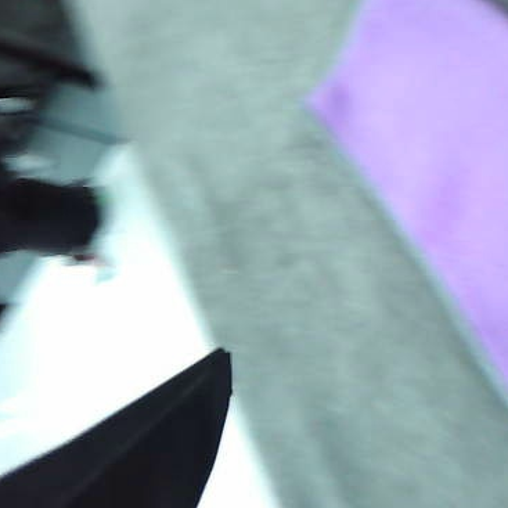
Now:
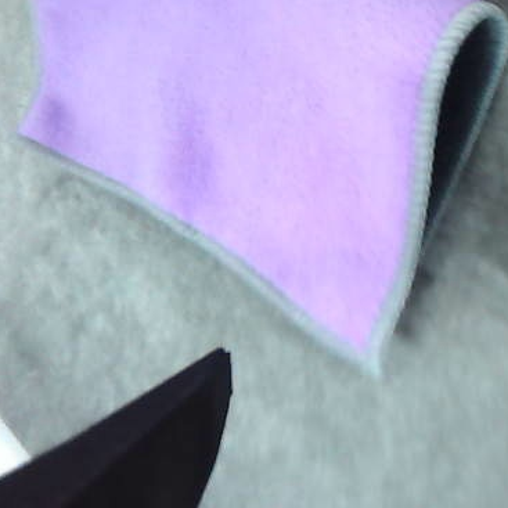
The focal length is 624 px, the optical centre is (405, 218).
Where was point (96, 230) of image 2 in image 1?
[330, 198]
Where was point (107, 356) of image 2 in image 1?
[303, 294]
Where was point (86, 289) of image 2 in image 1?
[304, 237]
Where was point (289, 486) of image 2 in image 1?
[423, 465]
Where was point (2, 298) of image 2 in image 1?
[222, 201]
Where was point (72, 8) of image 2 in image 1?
[390, 33]
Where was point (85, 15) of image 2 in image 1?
[398, 44]
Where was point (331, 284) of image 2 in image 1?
out of view
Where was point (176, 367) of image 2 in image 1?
[361, 335]
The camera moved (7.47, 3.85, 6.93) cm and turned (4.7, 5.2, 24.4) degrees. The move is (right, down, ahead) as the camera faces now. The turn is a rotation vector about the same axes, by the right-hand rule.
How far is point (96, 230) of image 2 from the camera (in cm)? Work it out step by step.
Match in image 1: (330, 198)
Lens distortion: small
Without the rotation = (330, 198) rotated by (-4.7, -5.2, -24.4) degrees = (282, 293)
Disparity in x = 282 - 96 = 186 px
Pixels from centre = 282 - 405 = -123 px
Depth = (focal length * move right - pixels from centre * move ahead) / disparity = (624 * 7.47 - (-123) * 6.93) / 186 = (4661.28 - (-852.39)) / 186 = 5513.67 / 186 = 29.6 cm
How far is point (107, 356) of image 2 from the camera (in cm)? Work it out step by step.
Match in image 1: (303, 294)
Lens distortion: small
Without the rotation = (303, 294) rotated by (-4.7, -5.2, -24.4) degrees = (297, 396)
Disparity in x = 297 - 107 = 190 px
Pixels from centre = 297 - 405 = -108 px
Depth = (focal length * move right - pixels from centre * move ahead) / disparity = (624 * 7.47 - (-108) * 6.93) / 190 = (4661.28 - (-748.44)) / 190 = 5409.72 / 190 = 28.5 cm
